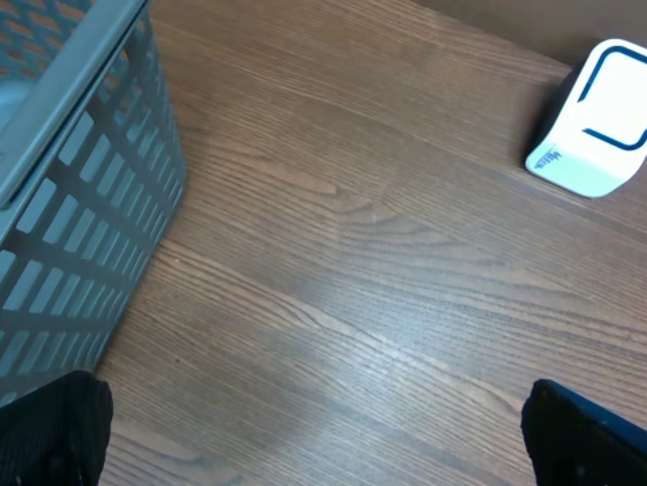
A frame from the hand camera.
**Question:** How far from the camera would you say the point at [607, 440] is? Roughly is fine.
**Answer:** 7 cm

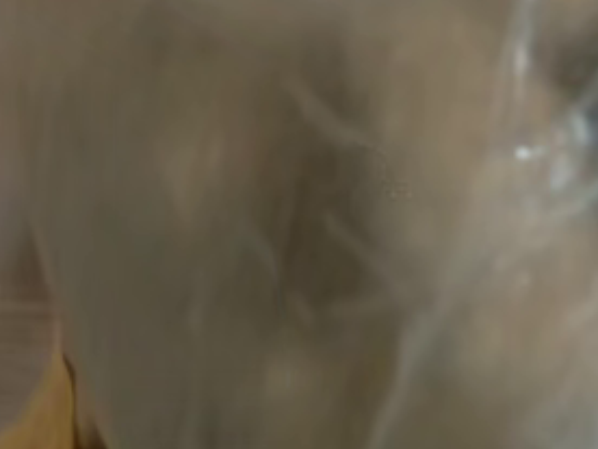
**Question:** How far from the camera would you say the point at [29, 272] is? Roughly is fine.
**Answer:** 34 cm

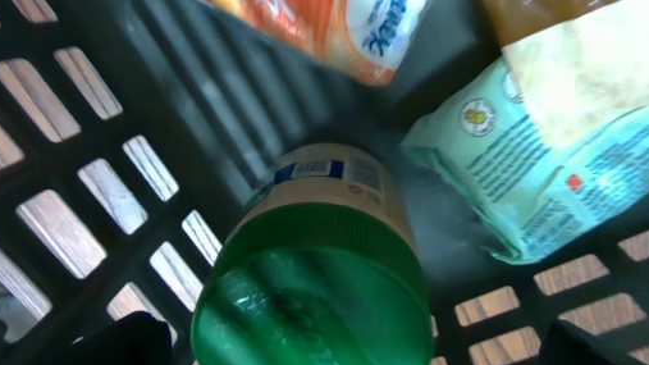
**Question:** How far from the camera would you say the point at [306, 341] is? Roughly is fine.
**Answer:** 10 cm

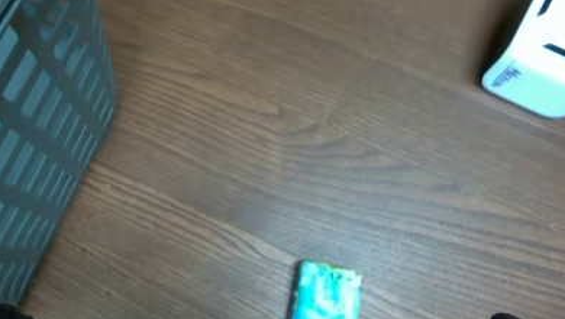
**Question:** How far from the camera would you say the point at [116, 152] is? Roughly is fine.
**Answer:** 43 cm

